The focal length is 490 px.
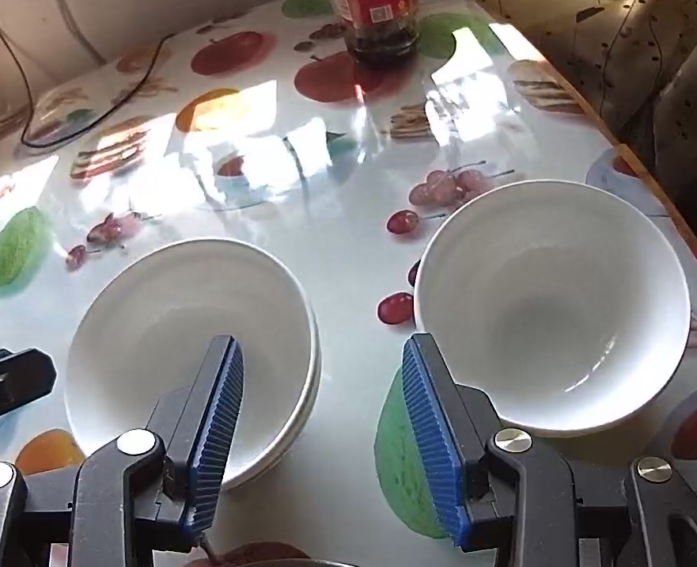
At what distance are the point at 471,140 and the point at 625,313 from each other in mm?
170

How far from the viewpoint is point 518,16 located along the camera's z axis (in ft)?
1.499

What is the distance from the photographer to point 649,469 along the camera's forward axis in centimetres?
7.0

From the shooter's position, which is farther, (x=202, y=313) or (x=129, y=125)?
(x=129, y=125)

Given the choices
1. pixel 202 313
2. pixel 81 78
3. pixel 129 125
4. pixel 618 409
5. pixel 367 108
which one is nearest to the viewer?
pixel 618 409

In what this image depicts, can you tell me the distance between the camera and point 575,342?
0.212 m

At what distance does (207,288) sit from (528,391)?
0.496ft

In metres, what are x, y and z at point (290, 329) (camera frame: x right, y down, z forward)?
(-0.022, 0.018, 0.187)

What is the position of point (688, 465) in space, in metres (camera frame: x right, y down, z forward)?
(0.156, 0.088, 0.172)

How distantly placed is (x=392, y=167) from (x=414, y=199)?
1.30 inches

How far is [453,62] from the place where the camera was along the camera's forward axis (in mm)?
366

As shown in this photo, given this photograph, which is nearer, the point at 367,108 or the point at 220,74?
the point at 367,108

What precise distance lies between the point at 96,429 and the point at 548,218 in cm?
21.2

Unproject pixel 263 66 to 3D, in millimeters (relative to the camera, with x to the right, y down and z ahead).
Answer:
(-81, -208, 429)

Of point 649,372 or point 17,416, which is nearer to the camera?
point 649,372

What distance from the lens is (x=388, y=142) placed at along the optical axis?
328mm

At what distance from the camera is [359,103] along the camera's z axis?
360 millimetres

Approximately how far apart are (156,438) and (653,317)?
0.185m

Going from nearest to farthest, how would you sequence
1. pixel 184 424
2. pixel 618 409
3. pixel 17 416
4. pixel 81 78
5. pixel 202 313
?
pixel 184 424
pixel 618 409
pixel 202 313
pixel 17 416
pixel 81 78

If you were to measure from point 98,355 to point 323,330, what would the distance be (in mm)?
115

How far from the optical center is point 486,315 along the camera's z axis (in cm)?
21.1

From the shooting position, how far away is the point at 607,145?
28.1 centimetres

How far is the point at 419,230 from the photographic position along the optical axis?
28.0 cm
